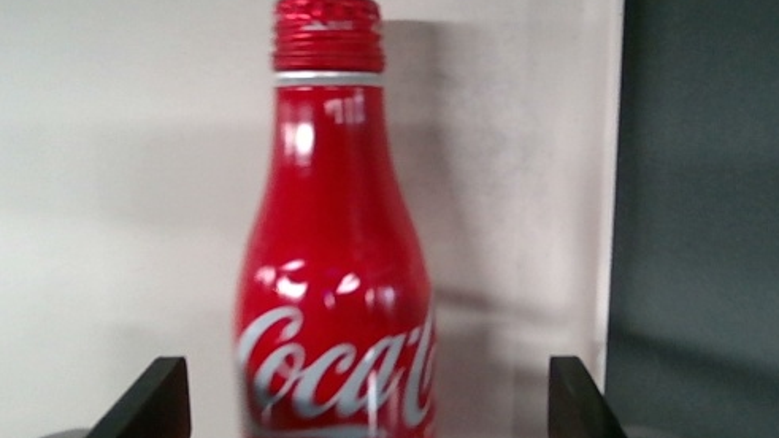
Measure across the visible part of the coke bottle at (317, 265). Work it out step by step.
Actual size ≈ 4.6 cm
Endpoints: (243, 265), (424, 265)
Apparent size = 424 − 243 = 181 px
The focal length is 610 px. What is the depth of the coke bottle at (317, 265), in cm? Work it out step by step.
Depth = focal length × actual size ÷ apparent size = 610 × 4.6 ÷ 181 = 15.5 cm
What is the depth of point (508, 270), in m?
0.181
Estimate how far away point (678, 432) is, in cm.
17.4
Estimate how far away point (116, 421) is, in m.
0.121
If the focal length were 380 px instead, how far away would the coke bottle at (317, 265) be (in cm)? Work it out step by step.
Depth = focal length × actual size ÷ apparent size = 380 × 4.6 ÷ 181 = 9.7 cm
